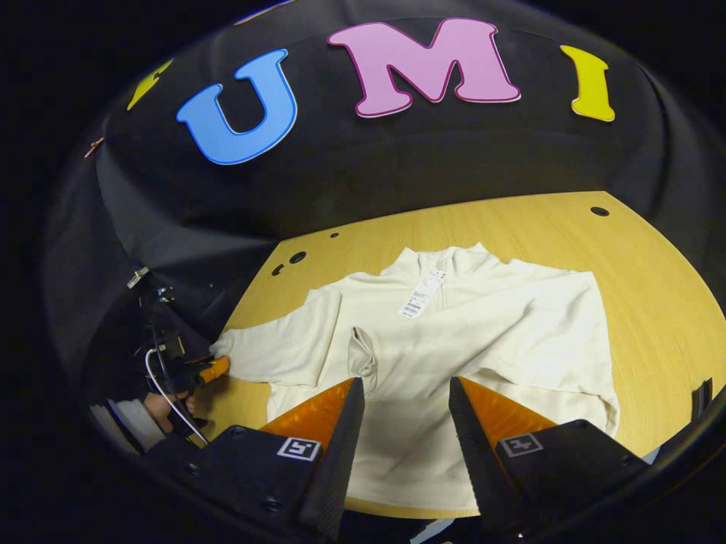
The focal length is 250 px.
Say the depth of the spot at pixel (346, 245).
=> Close to 64.7cm.
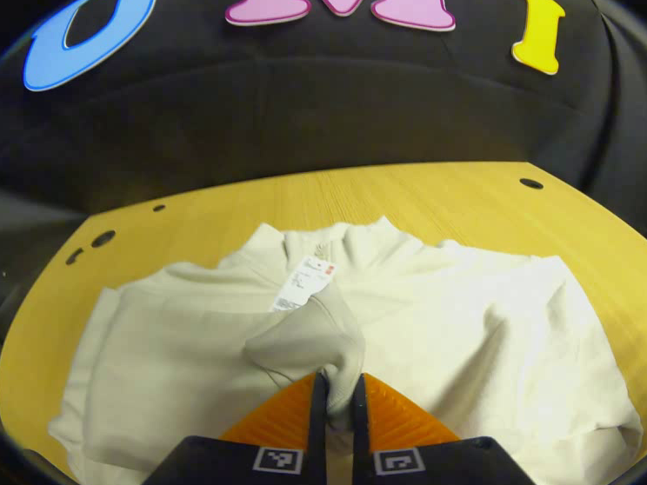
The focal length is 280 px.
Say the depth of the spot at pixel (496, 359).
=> Close to 14.4cm.
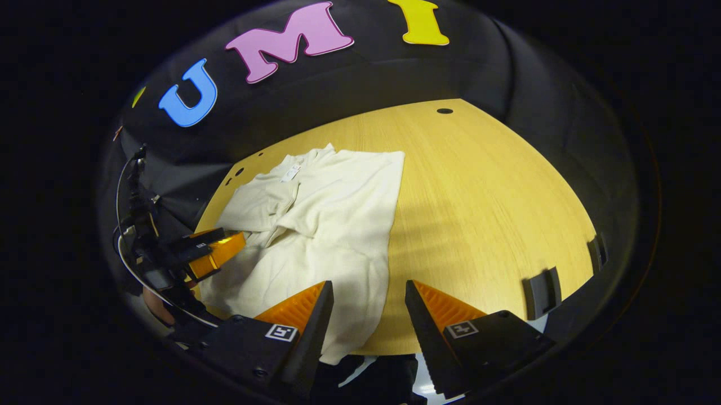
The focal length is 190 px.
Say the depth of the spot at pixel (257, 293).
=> Close to 24.4cm.
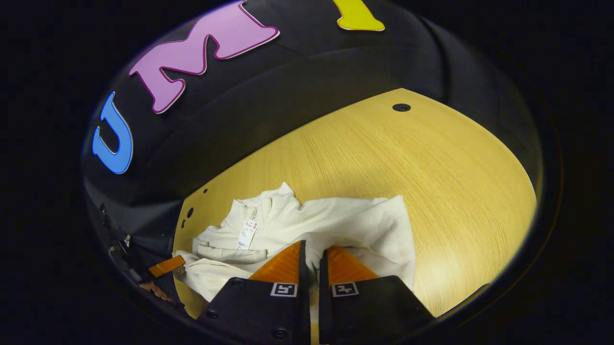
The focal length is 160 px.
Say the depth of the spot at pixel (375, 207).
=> Close to 20.4cm.
